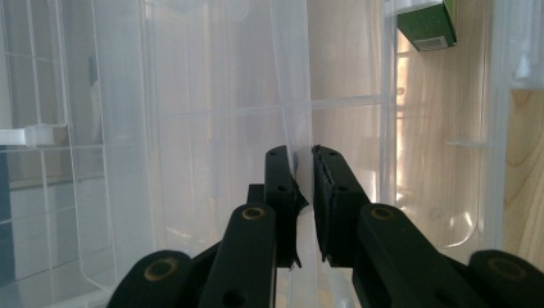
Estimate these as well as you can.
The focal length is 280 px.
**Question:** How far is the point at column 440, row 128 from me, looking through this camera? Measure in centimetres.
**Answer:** It's roughly 22.5 centimetres from the lens.

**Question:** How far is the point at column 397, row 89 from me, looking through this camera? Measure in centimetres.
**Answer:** It's roughly 24.1 centimetres from the lens.

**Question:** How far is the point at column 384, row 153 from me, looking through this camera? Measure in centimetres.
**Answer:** It's roughly 25.5 centimetres from the lens.

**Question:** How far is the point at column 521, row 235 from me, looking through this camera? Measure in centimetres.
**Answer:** It's roughly 20.1 centimetres from the lens.

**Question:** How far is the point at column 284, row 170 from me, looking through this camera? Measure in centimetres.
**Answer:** It's roughly 9.3 centimetres from the lens.

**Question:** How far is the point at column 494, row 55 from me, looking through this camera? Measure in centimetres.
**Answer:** It's roughly 20.1 centimetres from the lens.

